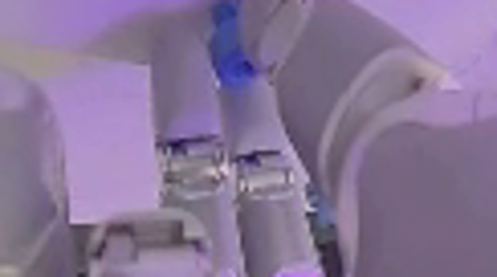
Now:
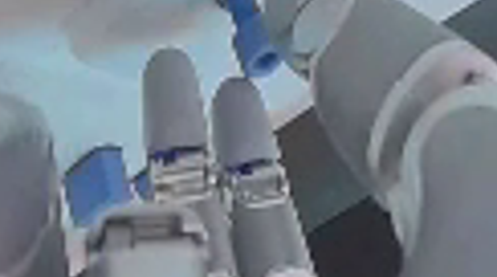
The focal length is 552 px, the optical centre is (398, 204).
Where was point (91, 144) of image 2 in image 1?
out of view
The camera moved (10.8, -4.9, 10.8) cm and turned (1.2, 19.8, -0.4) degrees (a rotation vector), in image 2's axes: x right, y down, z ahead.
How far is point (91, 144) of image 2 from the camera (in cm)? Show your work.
Same point in image 1: out of view, so can't triangulate
Depth by eye: about 17.5 cm
